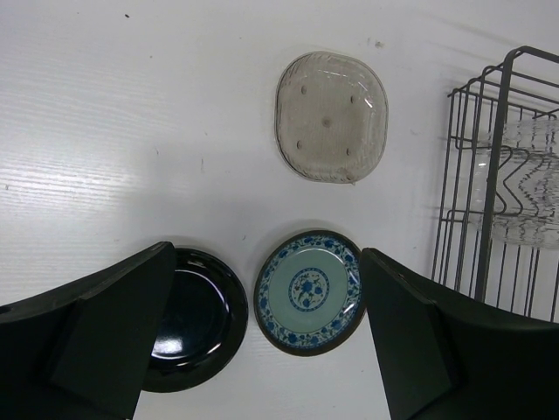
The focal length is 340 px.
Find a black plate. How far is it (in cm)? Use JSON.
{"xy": [203, 327], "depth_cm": 36.5}
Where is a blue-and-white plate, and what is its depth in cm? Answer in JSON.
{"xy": [309, 305], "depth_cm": 41.4}
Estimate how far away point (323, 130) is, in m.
0.40
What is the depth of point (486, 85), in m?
0.49
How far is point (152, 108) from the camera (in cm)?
33.8
